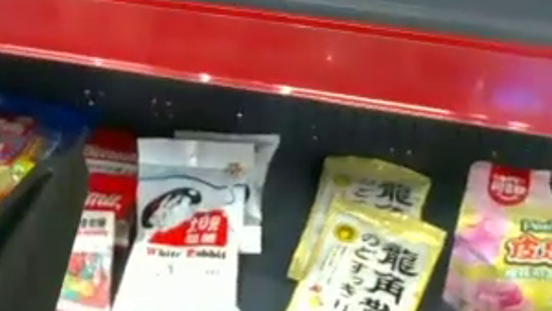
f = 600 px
Between pixel (324,177) and pixel (177,37), which is at greater depth? Answer: pixel (324,177)
please estimate depth for pixel (490,181) Answer: 53.1cm
Calculate the distance from pixel (98,102) to pixel (540,280). Answer: 60.5cm
Less than 67cm from the camera: is that where pixel (129,4) is? Write 1 for yes and 0 for no. Answer: 1
Give me the depth of pixel (98,102). Answer: 85.3cm
